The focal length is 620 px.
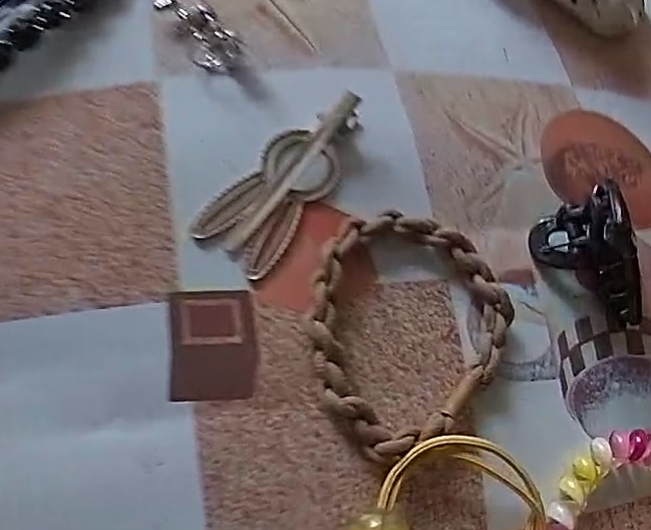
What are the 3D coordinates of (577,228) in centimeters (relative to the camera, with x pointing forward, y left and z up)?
(15.8, -6.8, 1.2)

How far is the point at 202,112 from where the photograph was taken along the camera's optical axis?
6.26 inches

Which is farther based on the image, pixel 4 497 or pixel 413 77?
pixel 413 77

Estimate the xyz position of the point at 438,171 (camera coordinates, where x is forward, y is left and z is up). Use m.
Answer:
(0.167, -0.031, 0.026)

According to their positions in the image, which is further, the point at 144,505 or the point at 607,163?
the point at 607,163

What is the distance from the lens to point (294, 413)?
0.446ft

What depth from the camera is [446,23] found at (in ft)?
0.625

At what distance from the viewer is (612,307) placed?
16.4cm

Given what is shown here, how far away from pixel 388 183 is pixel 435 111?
0.031 meters

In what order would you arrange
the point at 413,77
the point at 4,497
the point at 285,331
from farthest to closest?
the point at 413,77, the point at 285,331, the point at 4,497

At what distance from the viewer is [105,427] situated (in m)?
0.126

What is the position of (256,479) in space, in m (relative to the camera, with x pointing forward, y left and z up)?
(0.129, 0.014, -0.047)

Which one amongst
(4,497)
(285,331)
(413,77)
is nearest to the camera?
(4,497)

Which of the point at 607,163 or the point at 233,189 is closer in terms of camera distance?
the point at 233,189

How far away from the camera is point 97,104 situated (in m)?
0.154

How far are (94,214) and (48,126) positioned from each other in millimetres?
30

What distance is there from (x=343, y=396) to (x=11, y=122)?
0.364ft

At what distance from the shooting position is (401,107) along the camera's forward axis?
0.173 metres

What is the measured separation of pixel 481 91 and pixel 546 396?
0.091 m

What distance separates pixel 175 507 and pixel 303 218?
0.075 metres

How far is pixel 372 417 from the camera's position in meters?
0.135

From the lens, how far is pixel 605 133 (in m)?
0.190

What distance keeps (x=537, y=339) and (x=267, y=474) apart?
0.258 ft
